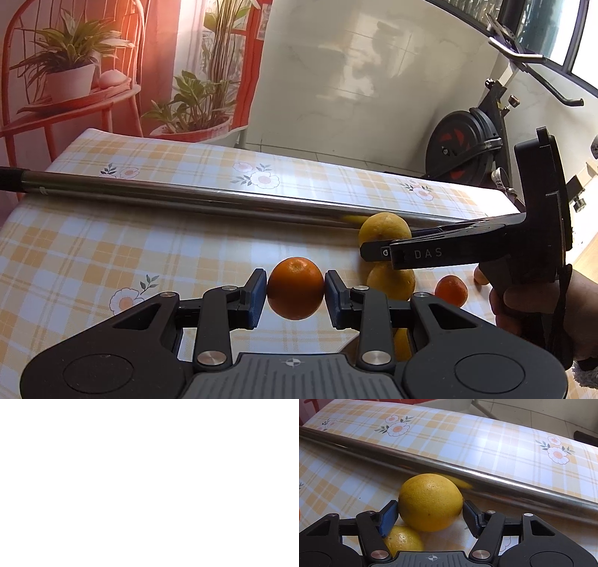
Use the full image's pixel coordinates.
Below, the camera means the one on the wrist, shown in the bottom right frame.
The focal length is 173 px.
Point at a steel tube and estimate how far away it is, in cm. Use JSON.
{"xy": [485, 478], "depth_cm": 17.1}
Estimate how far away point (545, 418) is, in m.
1.025
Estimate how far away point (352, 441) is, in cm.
24.0
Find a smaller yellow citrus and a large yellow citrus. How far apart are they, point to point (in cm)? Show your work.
Smaller yellow citrus: pixel (404, 540), depth ≈ 12.6 cm
Large yellow citrus: pixel (431, 502), depth ≈ 12.9 cm
Difference across the image ≈ 3.8 cm
Depth difference = 12.9 - 12.6 = 0.3 cm
Straight-line distance = sqrt(difference across the image^2 + depth difference^2) = sqrt(3.8^2 + 0.3^2) = 3.8 cm
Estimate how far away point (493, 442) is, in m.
0.245
